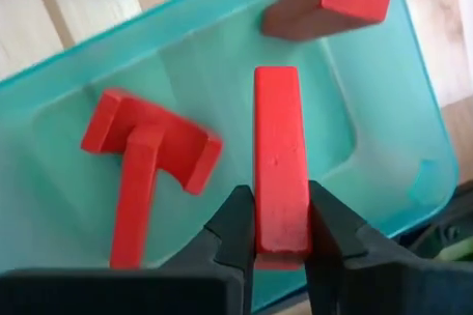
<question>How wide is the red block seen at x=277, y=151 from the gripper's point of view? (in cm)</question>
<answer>Approx. 1.5 centimeters.</answer>
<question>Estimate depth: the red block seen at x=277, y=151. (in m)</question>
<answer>Approx. 0.097 meters.</answer>
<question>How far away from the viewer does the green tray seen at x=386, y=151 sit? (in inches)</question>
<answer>Approx. 7.4 inches.</answer>
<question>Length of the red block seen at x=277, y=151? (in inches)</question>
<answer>Approx. 2.5 inches.</answer>
